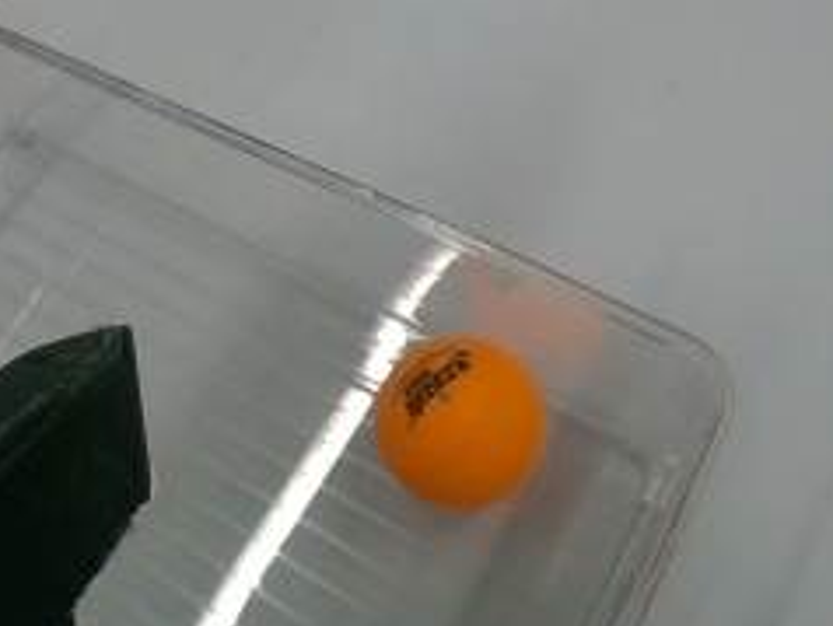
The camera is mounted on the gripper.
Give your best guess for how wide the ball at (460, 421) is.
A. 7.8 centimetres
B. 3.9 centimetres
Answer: B
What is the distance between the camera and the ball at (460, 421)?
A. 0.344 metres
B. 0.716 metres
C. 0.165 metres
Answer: C
